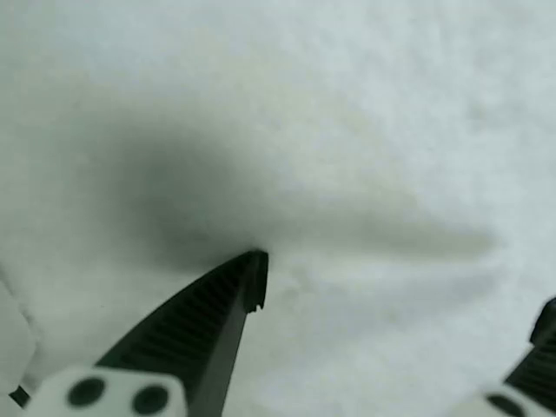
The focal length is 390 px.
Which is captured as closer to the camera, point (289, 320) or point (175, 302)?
point (175, 302)

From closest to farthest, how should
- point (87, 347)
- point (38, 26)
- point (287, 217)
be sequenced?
point (38, 26) → point (287, 217) → point (87, 347)

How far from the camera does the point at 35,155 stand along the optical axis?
4.74 inches

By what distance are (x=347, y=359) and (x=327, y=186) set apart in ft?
0.28

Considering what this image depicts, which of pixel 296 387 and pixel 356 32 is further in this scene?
pixel 296 387

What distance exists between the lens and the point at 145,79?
0.357 ft

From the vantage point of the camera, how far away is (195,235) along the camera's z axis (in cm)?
13.8

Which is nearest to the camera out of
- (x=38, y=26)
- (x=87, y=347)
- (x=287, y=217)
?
(x=38, y=26)

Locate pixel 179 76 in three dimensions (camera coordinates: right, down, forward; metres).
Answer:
(-0.026, -0.035, 0.108)

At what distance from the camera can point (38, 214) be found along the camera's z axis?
0.432 ft

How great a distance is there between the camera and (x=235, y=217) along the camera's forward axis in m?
0.13

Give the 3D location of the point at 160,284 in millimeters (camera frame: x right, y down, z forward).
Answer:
(-43, 31, 150)

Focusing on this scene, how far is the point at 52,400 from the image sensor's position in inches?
2.93

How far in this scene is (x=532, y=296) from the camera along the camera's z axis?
153 millimetres

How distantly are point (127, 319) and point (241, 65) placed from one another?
110 millimetres

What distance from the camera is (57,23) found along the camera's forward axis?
0.330 feet

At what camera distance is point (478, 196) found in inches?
5.13

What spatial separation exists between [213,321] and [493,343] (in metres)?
0.13

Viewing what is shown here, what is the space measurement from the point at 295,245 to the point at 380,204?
3.3cm

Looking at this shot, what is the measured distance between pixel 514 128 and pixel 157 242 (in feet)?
0.39

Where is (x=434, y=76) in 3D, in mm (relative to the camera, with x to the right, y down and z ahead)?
(45, -35, 109)

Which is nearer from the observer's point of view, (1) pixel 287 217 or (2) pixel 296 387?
(1) pixel 287 217

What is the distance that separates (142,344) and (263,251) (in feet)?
0.20
